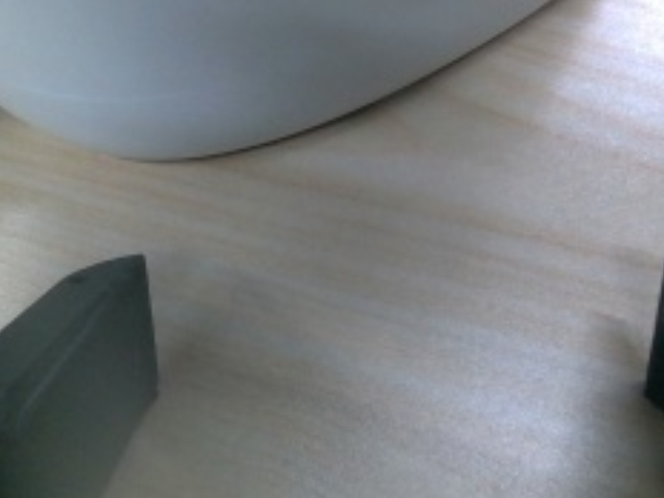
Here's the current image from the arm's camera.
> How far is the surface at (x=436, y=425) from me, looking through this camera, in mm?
approx. 109 mm
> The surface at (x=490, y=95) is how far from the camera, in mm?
approx. 141 mm
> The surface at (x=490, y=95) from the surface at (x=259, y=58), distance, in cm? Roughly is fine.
approx. 6 cm
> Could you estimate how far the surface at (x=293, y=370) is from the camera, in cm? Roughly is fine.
approx. 11 cm
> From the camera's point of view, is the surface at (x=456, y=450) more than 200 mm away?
no
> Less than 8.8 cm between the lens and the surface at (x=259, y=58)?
no
